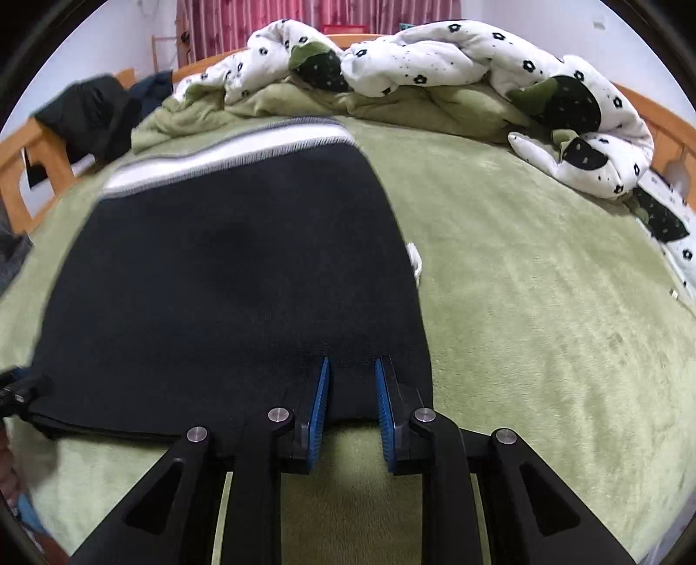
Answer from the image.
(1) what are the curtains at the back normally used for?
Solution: They cover a window to block light and give privacy.
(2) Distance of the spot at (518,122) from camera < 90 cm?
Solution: Yes
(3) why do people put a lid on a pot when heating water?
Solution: It keeps the heat in so the water boils faster.
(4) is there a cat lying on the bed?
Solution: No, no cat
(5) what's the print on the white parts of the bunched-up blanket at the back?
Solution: Small black flowers
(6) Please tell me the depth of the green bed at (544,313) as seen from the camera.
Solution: 17.0 cm
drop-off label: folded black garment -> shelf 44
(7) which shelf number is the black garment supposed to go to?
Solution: Shelf 44
